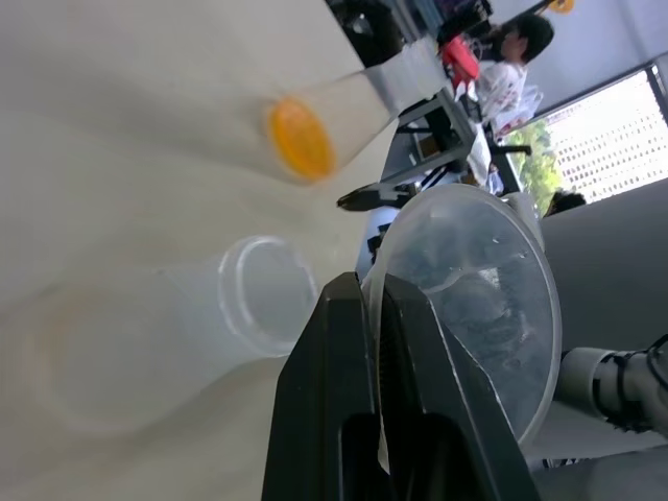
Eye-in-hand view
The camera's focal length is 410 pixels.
From this vantage point, how far off is the funnel near (476,302)? Tell me briefly.
=> Close to 13.8 cm.
From this vantage point, how far off is the point at (644,406)? Tell me briefly.
=> Close to 33.4 cm.
From this vantage point, how far off is the point at (619,413)? Tell me briefly.
=> Close to 34.9 cm.
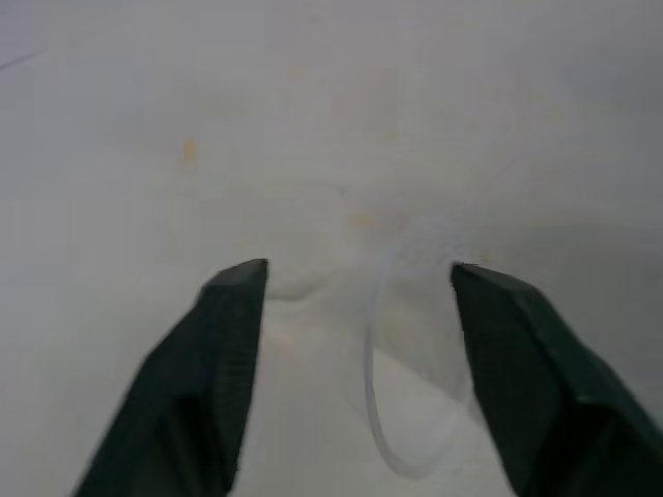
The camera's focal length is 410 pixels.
From this vantage point, how far off is the point at (194,310)? Tell me briefly.
=> Close to 7.3 cm.
From this vantage point, how far off is the point at (487,319)? Tell me briefly.
=> Close to 8.0 cm.
From this vantage point, how far off is the point at (516,327)? Tell me briefly.
=> Close to 6.9 cm.
